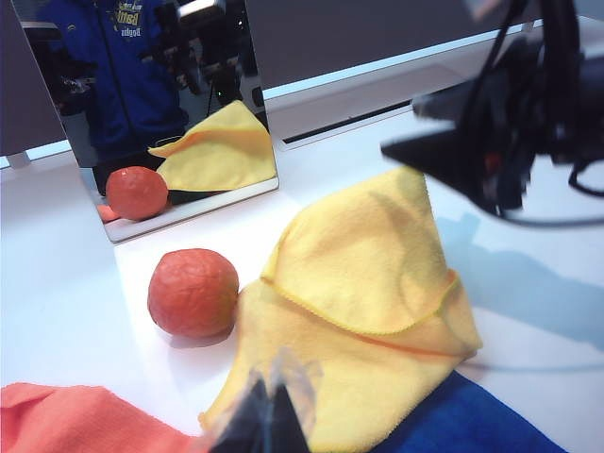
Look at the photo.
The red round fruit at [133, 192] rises 62 mm from the tabletop.
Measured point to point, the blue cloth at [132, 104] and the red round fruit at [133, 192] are 87 mm apart.
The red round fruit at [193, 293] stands 72 mm high.
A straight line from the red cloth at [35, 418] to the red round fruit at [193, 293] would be 122 mm long.
